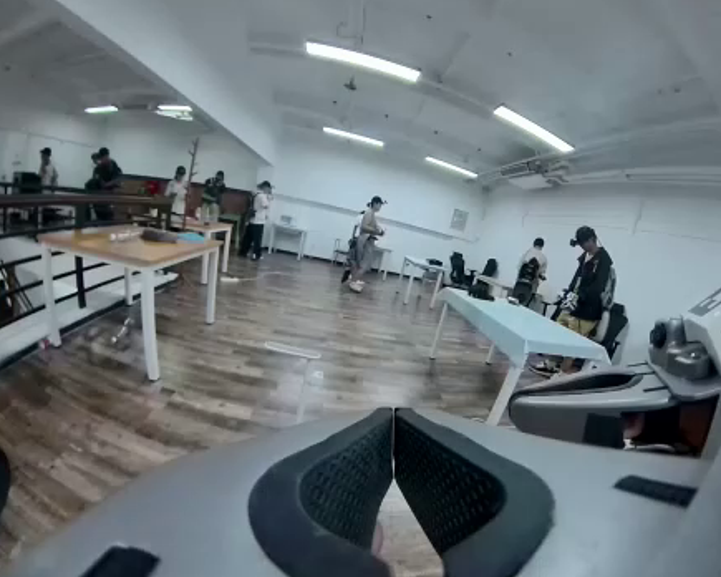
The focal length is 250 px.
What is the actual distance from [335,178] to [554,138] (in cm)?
480.5

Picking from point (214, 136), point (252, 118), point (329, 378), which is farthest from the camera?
point (214, 136)

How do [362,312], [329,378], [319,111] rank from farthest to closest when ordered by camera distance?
[319,111]
[362,312]
[329,378]

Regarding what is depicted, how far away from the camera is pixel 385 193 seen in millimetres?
6091

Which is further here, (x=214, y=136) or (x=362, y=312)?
(x=214, y=136)

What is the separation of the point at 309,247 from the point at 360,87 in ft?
12.539

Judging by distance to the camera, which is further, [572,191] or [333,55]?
[572,191]

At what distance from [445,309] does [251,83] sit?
176.43 inches

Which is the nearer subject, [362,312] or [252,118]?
[362,312]

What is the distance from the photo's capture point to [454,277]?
6.126m

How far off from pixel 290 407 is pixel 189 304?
1.770 metres

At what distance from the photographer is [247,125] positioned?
3741mm

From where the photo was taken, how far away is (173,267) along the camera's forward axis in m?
3.271

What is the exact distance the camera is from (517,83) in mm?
2305

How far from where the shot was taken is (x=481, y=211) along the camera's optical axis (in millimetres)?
6353

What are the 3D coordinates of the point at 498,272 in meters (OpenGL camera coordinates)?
(3.281, 0.380, -5.439)

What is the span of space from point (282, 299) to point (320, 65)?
364.1 centimetres

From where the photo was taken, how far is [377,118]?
182.97 inches

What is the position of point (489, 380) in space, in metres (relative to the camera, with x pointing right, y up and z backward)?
(1.236, -0.905, -2.150)

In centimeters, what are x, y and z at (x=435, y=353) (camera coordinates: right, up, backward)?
(74.8, -67.1, -242.0)

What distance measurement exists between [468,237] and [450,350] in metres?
4.774

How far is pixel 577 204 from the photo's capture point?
333.7cm

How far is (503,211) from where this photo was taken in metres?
5.567
